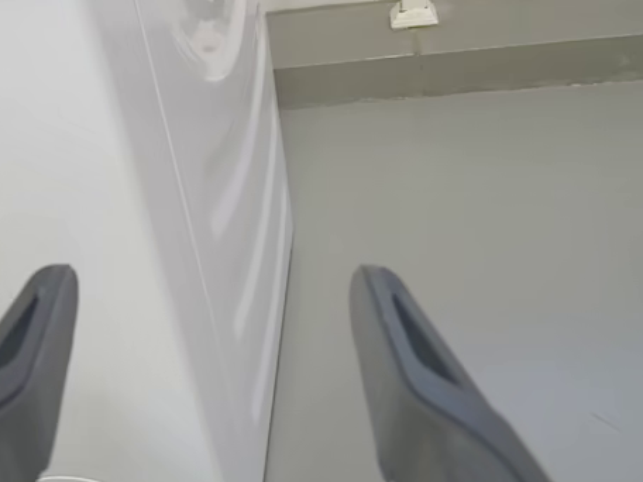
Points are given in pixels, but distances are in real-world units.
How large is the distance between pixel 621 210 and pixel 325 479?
45.7cm

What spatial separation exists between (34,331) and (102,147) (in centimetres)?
22.3

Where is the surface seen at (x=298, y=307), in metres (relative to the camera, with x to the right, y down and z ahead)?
(-0.025, 0.070, 0.751)

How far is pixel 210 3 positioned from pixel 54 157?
0.18 m

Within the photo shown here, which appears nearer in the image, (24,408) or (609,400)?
(24,408)

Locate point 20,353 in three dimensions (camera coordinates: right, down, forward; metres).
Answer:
(-0.036, 0.014, 0.080)

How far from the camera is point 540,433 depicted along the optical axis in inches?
24.14

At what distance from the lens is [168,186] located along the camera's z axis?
347mm

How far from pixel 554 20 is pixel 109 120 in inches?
36.85

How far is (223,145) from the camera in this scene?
1.498 ft

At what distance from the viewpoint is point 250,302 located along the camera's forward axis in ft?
1.78

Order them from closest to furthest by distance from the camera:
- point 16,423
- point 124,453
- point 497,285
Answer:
point 16,423 → point 124,453 → point 497,285

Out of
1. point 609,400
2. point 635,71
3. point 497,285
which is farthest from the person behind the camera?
point 635,71

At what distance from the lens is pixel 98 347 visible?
37.3 centimetres

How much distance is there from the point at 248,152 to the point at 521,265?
35.1cm

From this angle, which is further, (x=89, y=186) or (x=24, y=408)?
(x=89, y=186)

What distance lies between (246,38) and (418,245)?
0.36 metres

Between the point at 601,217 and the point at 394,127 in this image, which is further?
the point at 394,127

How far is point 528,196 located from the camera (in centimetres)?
86.0

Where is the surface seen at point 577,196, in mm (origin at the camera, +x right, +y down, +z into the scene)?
(288, -53, 851)

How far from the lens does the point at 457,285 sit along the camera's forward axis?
0.75 m

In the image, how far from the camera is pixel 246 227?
0.54 metres

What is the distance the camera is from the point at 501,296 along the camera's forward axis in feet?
2.41
